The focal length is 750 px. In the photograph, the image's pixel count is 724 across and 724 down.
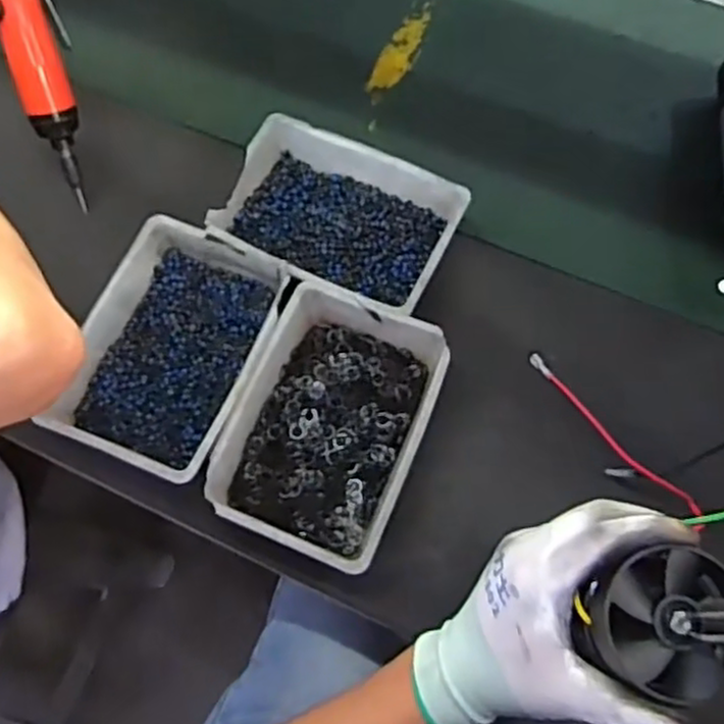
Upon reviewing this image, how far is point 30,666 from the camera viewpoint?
1.265 metres

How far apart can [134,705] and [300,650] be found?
71.2cm

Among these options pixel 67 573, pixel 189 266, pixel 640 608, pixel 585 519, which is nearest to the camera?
pixel 640 608

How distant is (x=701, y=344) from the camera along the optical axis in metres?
0.584

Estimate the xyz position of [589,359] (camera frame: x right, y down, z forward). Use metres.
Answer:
(0.193, -0.002, 0.631)

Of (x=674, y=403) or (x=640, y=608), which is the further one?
(x=674, y=403)

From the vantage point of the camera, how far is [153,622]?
1.286 metres

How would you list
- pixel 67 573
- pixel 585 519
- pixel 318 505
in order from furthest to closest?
pixel 67 573 > pixel 318 505 > pixel 585 519

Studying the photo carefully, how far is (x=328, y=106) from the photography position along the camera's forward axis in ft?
2.582

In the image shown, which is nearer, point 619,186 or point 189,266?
point 189,266

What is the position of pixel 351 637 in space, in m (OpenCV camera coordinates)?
(-0.010, 0.255, 0.687)

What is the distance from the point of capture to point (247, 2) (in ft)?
2.685

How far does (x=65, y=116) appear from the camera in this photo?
0.668 metres

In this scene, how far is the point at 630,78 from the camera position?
0.807 meters

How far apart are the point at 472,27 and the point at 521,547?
25.59 inches

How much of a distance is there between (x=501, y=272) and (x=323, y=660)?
382mm

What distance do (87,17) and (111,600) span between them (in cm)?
87.4

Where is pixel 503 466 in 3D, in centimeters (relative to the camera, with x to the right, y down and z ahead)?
(11.9, 8.8, 62.6)

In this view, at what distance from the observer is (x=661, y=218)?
0.747 metres

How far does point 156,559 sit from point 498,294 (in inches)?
34.88

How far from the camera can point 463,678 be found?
41.2cm

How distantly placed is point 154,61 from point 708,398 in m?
0.616
